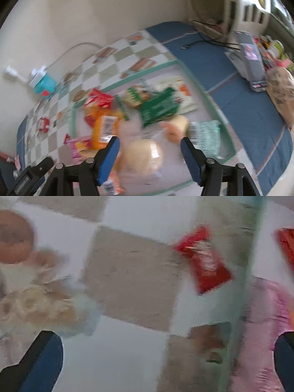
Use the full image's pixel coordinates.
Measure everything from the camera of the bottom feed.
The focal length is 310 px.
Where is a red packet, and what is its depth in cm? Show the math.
Position in the image: (203, 259)
Edge pixels: (188, 233), (217, 287)
Size in pixels = √((217 − 188)² + (287 − 233)²) = 61 px
Real size ≈ 4.4 cm
Depth = focal length × real size ÷ size in pixels = 310 × 4.4 ÷ 61 = 22.4 cm
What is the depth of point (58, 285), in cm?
19.5
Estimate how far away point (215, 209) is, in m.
0.24
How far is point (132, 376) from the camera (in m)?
0.18
